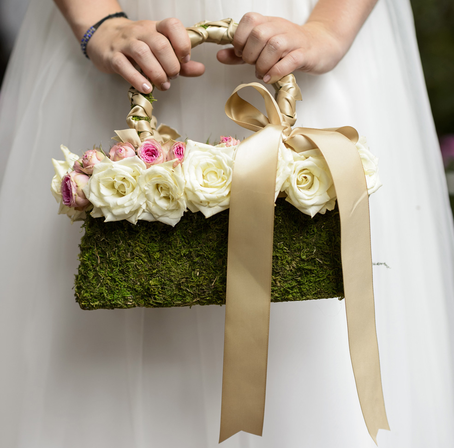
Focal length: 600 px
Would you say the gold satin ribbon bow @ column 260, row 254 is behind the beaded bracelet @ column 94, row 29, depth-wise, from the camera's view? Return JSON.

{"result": false}

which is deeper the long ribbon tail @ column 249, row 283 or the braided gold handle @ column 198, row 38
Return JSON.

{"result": "braided gold handle"}

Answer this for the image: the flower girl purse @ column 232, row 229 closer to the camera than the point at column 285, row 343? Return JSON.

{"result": true}

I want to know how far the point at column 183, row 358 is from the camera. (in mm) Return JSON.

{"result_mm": 493}

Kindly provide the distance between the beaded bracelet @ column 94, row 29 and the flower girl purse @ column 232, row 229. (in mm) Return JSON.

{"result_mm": 225}

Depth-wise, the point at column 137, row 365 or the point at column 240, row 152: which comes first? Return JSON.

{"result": "point at column 240, row 152"}

